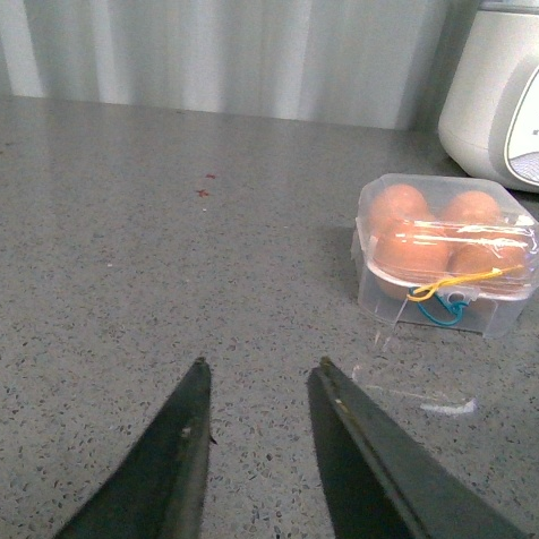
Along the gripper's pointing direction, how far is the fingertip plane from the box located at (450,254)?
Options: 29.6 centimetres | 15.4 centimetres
15.4 centimetres
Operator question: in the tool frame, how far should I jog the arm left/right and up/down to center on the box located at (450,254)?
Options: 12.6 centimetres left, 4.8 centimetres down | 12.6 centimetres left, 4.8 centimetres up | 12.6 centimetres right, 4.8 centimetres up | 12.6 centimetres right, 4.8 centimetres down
12.6 centimetres right, 4.8 centimetres down
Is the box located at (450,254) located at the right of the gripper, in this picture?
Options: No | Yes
Yes
